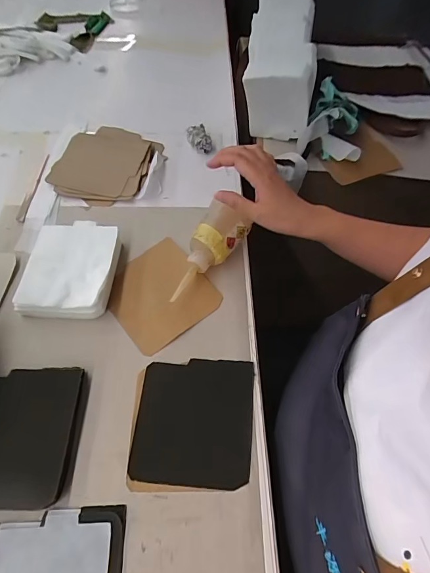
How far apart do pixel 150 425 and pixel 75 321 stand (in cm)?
16.6

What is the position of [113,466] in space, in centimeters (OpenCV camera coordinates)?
(-10.7, 19.1, 39.5)

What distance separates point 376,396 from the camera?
0.924ft

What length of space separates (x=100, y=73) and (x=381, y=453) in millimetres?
844

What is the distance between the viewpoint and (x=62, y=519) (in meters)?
0.368

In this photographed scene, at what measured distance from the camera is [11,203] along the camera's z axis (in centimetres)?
56.4

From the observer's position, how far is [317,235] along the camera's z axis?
1.550ft

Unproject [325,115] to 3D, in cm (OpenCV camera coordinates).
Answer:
(19.6, -30.4, 63.6)

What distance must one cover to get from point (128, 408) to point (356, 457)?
0.847 feet

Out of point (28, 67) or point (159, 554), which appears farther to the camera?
point (28, 67)

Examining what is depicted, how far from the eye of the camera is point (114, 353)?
447mm

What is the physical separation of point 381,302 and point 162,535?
0.306 meters

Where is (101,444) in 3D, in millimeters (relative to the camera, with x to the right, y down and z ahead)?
(-123, 172, 406)

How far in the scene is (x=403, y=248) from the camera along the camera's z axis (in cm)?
48.3

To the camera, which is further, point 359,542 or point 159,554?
point 159,554

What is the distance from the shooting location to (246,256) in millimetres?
516

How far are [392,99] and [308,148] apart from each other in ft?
0.930

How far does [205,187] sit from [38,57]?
50.5 centimetres

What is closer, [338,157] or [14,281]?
[14,281]

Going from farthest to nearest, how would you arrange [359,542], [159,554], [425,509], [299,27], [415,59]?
[415,59], [299,27], [159,554], [359,542], [425,509]

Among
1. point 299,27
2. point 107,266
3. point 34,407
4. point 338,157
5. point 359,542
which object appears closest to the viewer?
point 359,542

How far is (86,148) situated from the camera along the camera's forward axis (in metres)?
0.633

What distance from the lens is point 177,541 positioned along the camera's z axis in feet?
1.189
